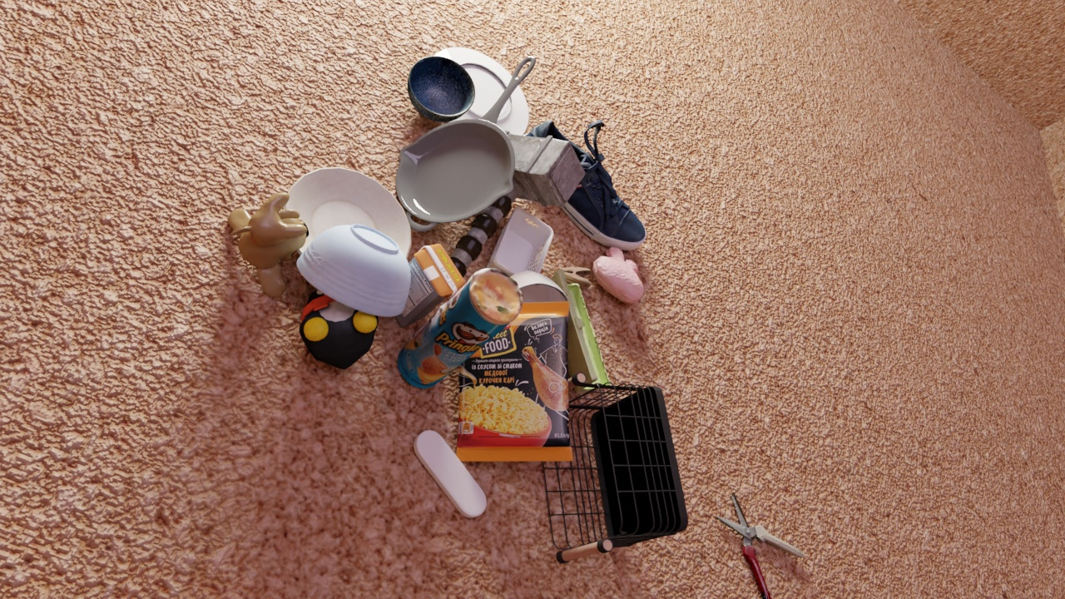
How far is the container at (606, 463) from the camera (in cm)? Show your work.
Edges: (608, 385), (608, 552)
Real size ≈ 23.7 cm
Size in the image = 552 - 385 = 167 px
Focal length ≈ 760 px
Distance = focal length · real size / size in the image = 760 · 23.7 / 167 = 107.9 cm
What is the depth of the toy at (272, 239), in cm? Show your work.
Edges: (233, 210), (281, 296)
Real size ≈ 12.6 cm
Size in the image = √((281 - 233)² + (296 - 210)²) = 98 px
Distance = focal length · real size / size in the image = 760 · 12.6 / 98 = 97.7 cm
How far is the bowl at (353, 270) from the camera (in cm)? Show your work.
Edges: (298, 270), (410, 270)
Real size ≈ 14.4 cm
Size in the image = 410 - 298 = 112 px
Distance = focal length · real size / size in the image = 760 · 14.4 / 112 = 97.7 cm
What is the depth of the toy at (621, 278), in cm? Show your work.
Edges: (599, 256), (641, 298)
Real size ≈ 10.5 cm
Size in the image = √((641 - 599)² + (298 - 256)²) = 59 px
Distance = focal length · real size / size in the image = 760 · 10.5 / 59 = 135.3 cm
